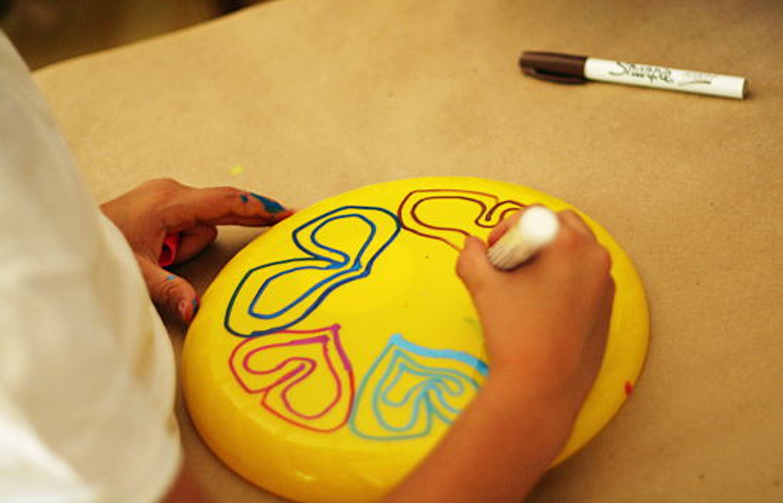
From this vantage point, how far off is the spot at (456, 225)?
A: 0.43 meters
B: 0.23 meters
Answer:
A: 0.43 meters
Estimate how far from the lens the spot at (541, 268) is.
A: 0.18 meters
B: 0.34 meters
Answer:
B: 0.34 meters
If you measured straight from the spot at (416, 245) to the black sharpie marker seen at (628, 74) with a ruler, what would you get?
A: 0.19 meters
B: 0.59 meters
C: 0.34 meters
D: 0.11 meters
Answer:
A: 0.19 meters
The black sharpie marker — depth?
A: 1.16 meters
B: 0.25 meters
C: 0.54 meters
Answer:
C: 0.54 meters
depth from camera for the spot at (416, 245)
A: 0.80 meters
B: 0.42 meters
Answer:
B: 0.42 meters
